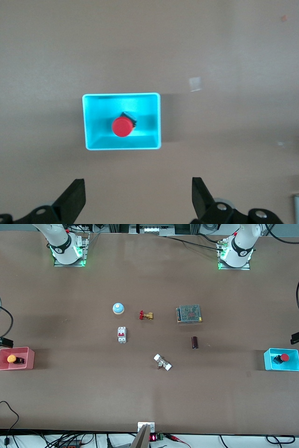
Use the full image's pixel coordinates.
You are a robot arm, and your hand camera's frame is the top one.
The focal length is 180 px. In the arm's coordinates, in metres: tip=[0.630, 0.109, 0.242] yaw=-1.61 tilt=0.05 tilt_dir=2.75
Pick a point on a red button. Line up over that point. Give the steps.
Red button: at (122, 127)
Where the gripper would land: (148, 126)
Error right in the image: about -0.045 m
Error up in the image: about 0.015 m
Image right, in the arm's axes = (cos(yaw), sin(yaw)) = (cos(-1.61), sin(-1.61)) = (-0.039, -0.999)
Image up, in the arm's axes = (-sin(yaw), cos(yaw)) = (0.999, -0.039)
Move = error right * image right + error up * image up = -0.045 * (-0.039, -0.999) + 0.015 * (0.999, -0.039) = (0.017, 0.044) m
Goal = tip + move = (0.630, 0.109) + (0.017, 0.044) = (0.647, 0.153) m
Distance to move = sqrt(0.017^2 + 0.044^2) = 0.047 m
Lined up to begin with (within 0.02 m)? 0.047 >= 0.02, so no
